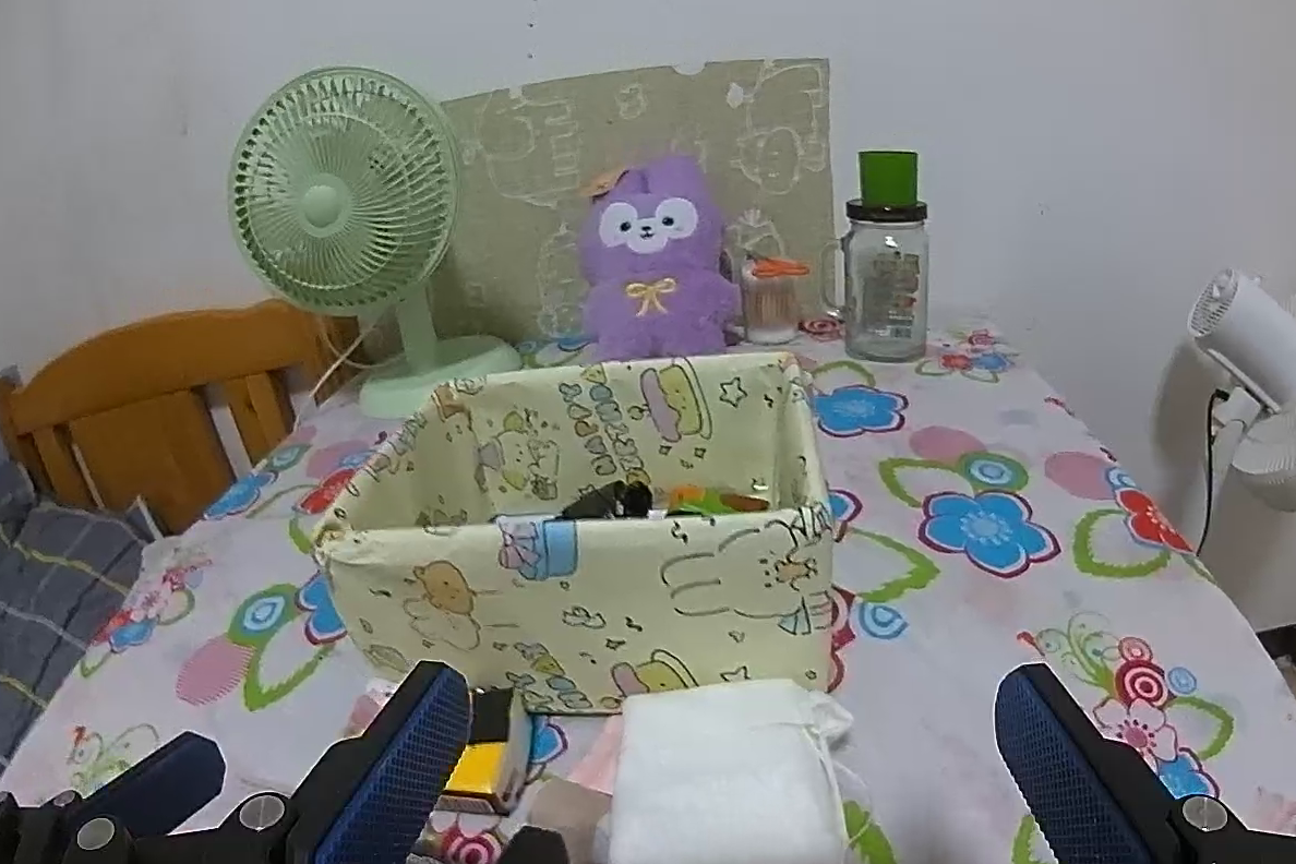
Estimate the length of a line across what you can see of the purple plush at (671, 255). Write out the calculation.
Physical size ≈ 12.8 cm
Endpoints: (581, 262), (721, 252)
Size in pixels = √((721 - 581)² + (262 - 252)²) = 140 px
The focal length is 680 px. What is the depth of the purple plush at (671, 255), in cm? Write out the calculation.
Depth = focal length × physical size / size in pixels = 680 × 12.8 / 140 = 62.2 cm
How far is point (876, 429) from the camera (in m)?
0.469
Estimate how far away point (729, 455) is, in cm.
35.5
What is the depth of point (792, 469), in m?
0.271
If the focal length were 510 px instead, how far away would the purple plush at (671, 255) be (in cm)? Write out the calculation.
Depth = focal length × physical size / size in pixels = 510 × 12.8 / 140 = 46.6 cm
